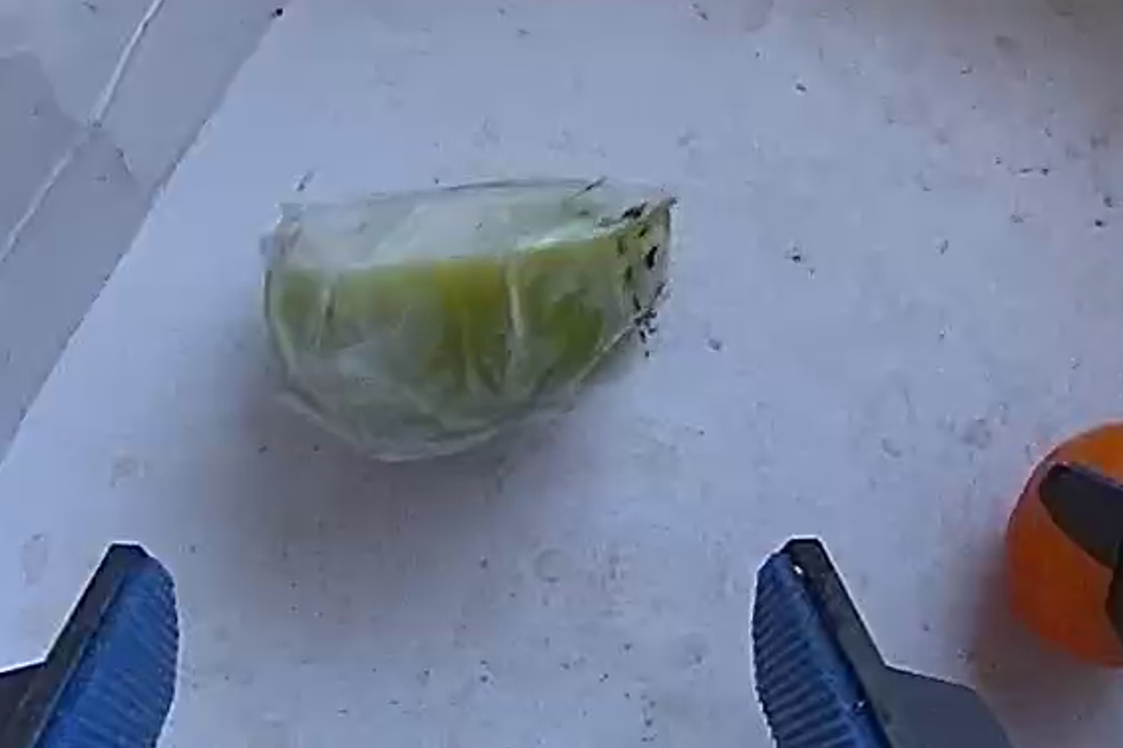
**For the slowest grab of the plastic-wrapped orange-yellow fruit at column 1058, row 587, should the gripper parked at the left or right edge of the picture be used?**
Left

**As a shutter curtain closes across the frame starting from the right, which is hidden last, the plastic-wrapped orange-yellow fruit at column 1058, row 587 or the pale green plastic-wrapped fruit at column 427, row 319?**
The pale green plastic-wrapped fruit

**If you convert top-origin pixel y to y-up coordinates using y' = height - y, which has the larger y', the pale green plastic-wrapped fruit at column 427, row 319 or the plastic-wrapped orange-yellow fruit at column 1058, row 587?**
The pale green plastic-wrapped fruit

